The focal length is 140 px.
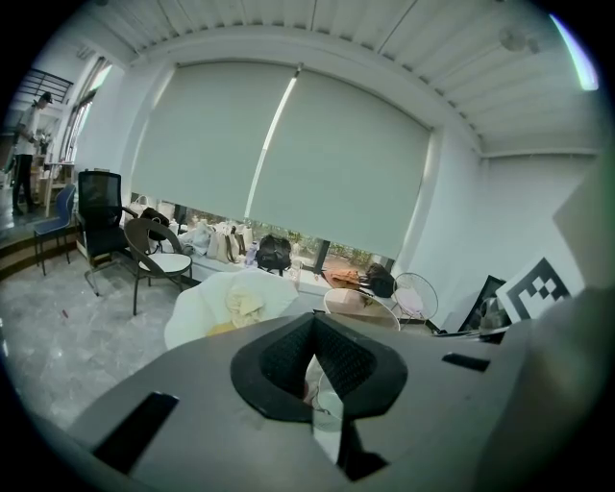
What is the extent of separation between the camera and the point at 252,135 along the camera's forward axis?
3.606 ft

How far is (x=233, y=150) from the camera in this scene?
43.85 inches

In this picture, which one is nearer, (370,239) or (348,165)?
(348,165)

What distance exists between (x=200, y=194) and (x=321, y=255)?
136.2cm

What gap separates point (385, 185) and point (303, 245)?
46.50 inches

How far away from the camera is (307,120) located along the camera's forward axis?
1.118 metres

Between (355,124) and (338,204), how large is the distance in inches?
33.36

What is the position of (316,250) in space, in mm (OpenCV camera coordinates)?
(78, 58, 1588)

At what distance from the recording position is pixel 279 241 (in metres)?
1.447

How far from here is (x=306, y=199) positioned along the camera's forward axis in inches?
51.25

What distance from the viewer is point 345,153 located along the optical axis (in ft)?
4.035

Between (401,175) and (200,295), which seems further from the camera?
(401,175)

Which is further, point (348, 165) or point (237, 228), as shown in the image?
point (237, 228)

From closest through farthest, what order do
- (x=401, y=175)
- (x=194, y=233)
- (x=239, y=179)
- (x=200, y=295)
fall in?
(x=200, y=295) → (x=194, y=233) → (x=239, y=179) → (x=401, y=175)

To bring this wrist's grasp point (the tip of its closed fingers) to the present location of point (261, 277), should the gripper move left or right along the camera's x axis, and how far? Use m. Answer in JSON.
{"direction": "left", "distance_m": 0.341}

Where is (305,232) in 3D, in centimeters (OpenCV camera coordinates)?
(-4.2, -12.5, 137.5)

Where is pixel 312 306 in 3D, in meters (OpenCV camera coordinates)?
(0.032, 0.608, 1.378)

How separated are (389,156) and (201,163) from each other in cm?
189.8

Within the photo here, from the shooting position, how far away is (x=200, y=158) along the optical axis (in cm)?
108.2

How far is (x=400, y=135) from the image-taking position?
48.06 inches

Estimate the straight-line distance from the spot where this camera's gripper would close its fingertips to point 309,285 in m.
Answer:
1.240

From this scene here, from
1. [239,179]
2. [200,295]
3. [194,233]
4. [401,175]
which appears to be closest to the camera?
[200,295]

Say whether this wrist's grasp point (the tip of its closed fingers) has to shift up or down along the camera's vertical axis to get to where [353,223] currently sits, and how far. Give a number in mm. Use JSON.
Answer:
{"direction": "up", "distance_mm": 270}

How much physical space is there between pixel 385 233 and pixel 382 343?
5.355ft

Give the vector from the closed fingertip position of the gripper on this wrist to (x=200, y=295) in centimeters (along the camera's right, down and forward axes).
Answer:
(-68.0, 25.8, 63.4)

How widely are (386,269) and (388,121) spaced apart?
1.738 metres

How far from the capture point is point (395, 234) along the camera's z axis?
1491 mm
